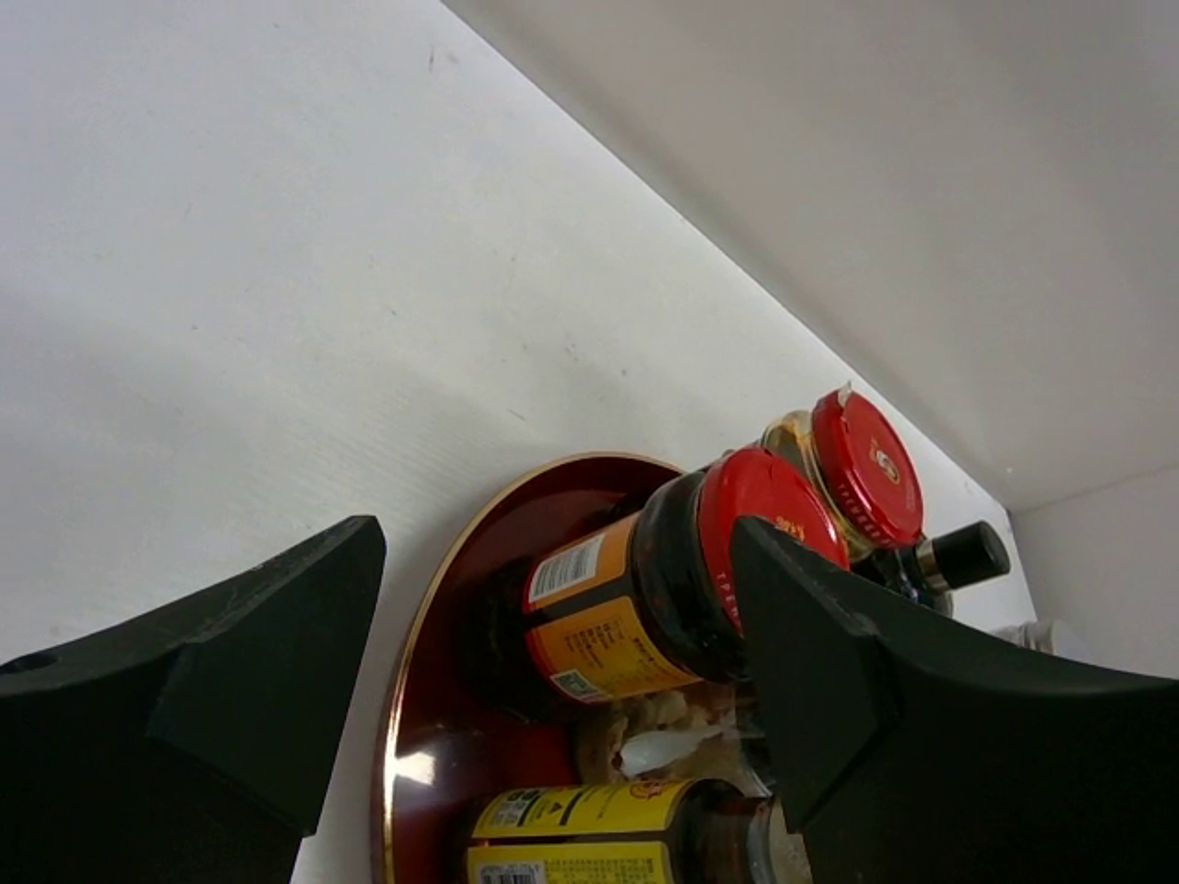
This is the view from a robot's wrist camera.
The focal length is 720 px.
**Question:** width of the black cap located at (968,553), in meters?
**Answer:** 0.030 m

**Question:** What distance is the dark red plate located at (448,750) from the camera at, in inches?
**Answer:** 10.0 in

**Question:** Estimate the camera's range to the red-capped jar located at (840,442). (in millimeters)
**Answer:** 261 mm

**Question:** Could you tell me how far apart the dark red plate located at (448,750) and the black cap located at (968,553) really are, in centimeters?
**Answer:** 22.9 cm

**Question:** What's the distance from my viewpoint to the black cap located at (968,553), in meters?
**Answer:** 0.307 m

